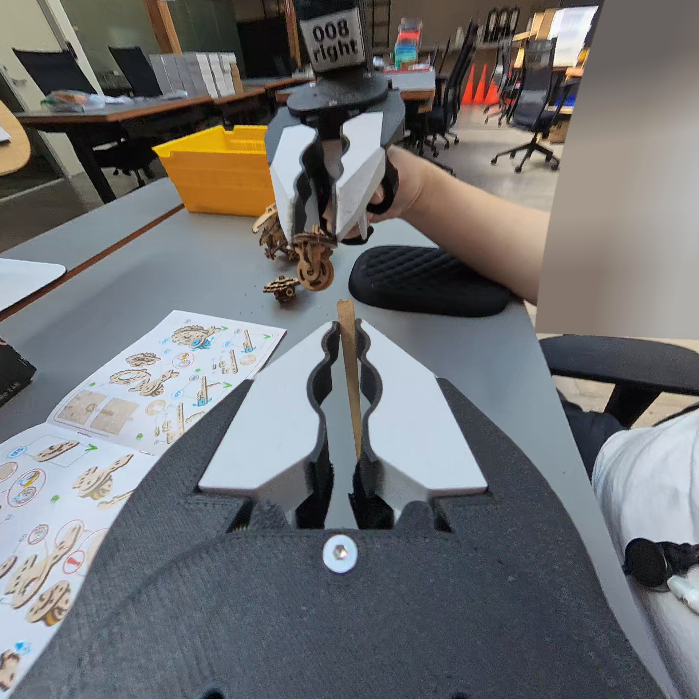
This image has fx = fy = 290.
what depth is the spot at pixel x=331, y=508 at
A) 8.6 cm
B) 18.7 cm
B
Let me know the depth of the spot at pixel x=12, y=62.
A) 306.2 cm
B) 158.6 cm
A
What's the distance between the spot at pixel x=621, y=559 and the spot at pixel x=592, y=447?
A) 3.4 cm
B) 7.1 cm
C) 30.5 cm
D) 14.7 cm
D
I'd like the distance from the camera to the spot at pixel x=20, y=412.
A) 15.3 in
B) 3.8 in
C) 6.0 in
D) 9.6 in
D
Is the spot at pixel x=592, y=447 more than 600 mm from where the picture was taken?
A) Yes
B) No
B
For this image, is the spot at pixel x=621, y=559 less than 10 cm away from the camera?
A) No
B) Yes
A
